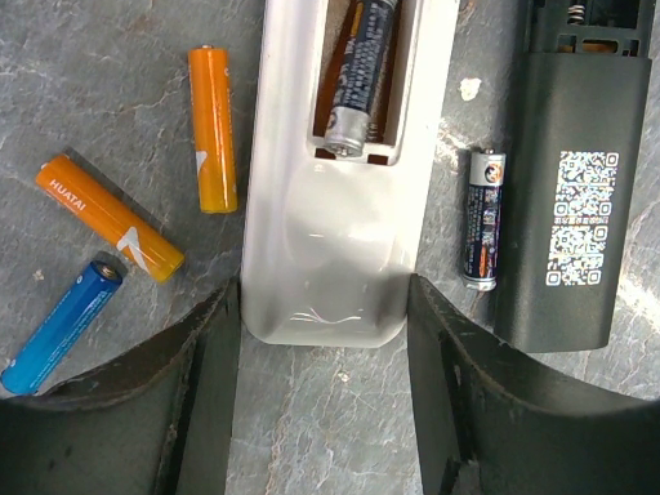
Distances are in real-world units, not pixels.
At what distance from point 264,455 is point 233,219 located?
80mm

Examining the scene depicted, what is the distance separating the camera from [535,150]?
14.2 cm

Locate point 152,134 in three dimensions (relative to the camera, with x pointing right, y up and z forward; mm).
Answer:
(-49, 31, 138)

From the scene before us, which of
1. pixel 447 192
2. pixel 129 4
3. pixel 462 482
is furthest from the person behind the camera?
pixel 447 192

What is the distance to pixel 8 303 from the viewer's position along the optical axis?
0.144 metres

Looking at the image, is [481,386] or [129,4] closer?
[481,386]

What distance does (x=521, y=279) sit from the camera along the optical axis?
0.152 metres

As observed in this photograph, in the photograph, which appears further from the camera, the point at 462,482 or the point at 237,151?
the point at 237,151

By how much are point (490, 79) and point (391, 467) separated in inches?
5.24

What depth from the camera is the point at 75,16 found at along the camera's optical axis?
0.419 feet

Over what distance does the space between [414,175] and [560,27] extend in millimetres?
58

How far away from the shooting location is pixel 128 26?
0.130 m

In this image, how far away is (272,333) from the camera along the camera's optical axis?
14.3cm

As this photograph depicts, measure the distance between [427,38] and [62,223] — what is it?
0.363 ft

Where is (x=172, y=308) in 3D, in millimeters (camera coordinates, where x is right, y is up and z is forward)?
(-47, -18, 152)

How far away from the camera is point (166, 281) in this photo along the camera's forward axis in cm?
15.0

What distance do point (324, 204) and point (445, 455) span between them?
6.7cm

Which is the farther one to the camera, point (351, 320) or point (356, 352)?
point (356, 352)

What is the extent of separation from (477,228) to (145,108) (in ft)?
0.332

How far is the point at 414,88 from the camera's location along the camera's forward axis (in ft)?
0.418

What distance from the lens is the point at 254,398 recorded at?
6.45 inches

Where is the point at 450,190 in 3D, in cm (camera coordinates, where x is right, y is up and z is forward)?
(3.7, 1.8, 15.5)

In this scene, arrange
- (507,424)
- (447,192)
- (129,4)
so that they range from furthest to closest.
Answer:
1. (447,192)
2. (129,4)
3. (507,424)
